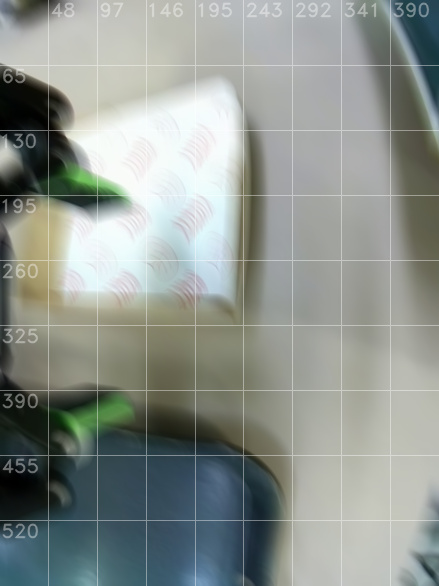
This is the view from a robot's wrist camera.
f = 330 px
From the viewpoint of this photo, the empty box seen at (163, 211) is 19.9 centimetres away.
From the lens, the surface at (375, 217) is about 16.9 centimetres away.
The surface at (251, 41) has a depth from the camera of 20.6 centimetres.
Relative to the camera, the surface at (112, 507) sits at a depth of 18.5 centimetres.
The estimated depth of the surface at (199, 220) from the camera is 18.8 centimetres.
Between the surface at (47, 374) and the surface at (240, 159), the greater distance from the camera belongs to the surface at (47, 374).
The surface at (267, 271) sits 18.2 centimetres from the camera.
